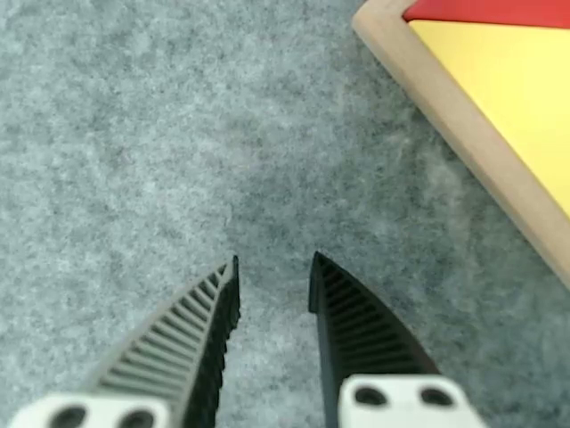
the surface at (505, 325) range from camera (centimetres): 12.1
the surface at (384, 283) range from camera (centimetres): 12.2
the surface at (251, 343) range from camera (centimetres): 12.7
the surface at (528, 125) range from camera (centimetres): 11.4
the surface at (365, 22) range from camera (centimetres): 11.5
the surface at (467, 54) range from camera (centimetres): 11.3
